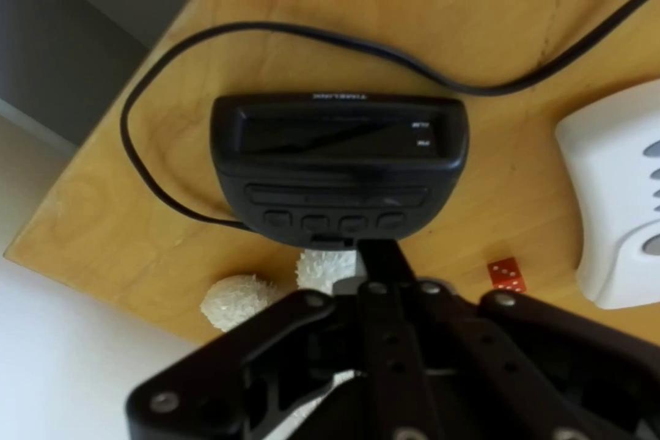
The distance between the camera and the black alarm clock radio @ (x=337, y=174) comes out to 6.3 inches.
A gripper closing on the black alarm clock radio @ (x=337, y=174) needs an opening of about 2.5 inches.
The actual length of the black alarm clock radio @ (x=337, y=174) is close to 3.6 inches.
The red die @ (x=506, y=275) is at a depth of 9.9 inches.
